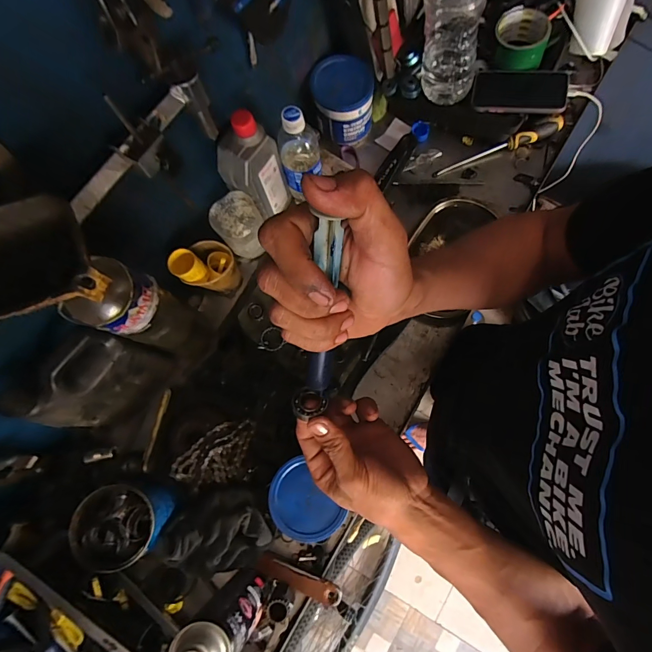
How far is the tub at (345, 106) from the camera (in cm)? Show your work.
Opposite edges: (341, 54), (341, 147)
Actual span across the view ~ 16.0 cm
Apparent span = 147 - 54 = 93 px
Focal length ~ 360 px
Distance from the camera = focal length * actual span / apparent span = 360 * 16.0 / 93 = 61.9 cm
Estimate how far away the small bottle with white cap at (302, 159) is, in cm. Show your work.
Opposite edges: (284, 107), (303, 200)
Actual span across the view ~ 14.9 cm
Apparent span = sqrt((303 - 284)**2 + (200 - 107)**2) = 95 px
Distance from the camera = focal length * actual span / apparent span = 360 * 14.9 / 95 = 56.5 cm
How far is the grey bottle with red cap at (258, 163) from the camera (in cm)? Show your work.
Opposite edges: (237, 109), (265, 219)
Actual span across the view ~ 17.1 cm
Apparent span = sqrt((265 - 237)**2 + (219 - 109)**2) = 114 px
Distance from the camera = focal length * actual span / apparent span = 360 * 17.1 / 114 = 54.0 cm
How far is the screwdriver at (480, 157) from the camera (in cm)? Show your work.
Opposite edges: (438, 177), (562, 116)
Actual span across the view ~ 24.7 cm
Apparent span = sqrt((562 - 438)**2 + (177 - 116)**2) = 138 px
Distance from the camera = focal length * actual span / apparent span = 360 * 24.7 / 138 = 64.4 cm
